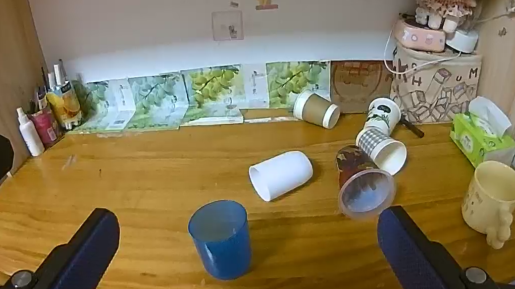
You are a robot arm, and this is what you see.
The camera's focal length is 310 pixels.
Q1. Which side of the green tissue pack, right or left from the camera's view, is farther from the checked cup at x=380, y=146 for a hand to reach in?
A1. right

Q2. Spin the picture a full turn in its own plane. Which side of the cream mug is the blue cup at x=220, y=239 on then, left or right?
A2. left

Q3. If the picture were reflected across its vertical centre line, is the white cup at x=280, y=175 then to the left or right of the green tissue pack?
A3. right

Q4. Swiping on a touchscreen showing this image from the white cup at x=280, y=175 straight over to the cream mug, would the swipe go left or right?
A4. right

